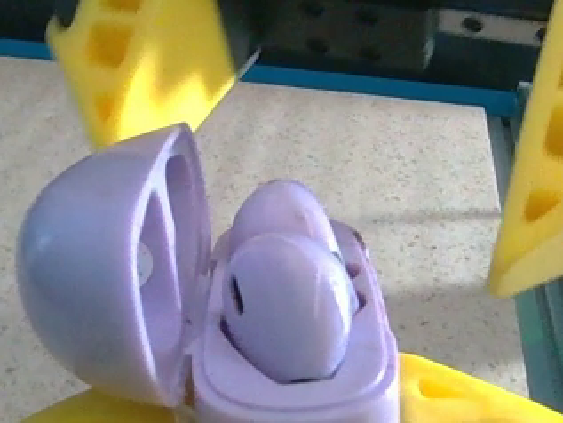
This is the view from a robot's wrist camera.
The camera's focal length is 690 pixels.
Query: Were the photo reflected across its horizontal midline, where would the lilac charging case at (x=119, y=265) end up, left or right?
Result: left
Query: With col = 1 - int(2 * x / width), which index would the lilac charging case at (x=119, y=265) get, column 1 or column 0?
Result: column 1
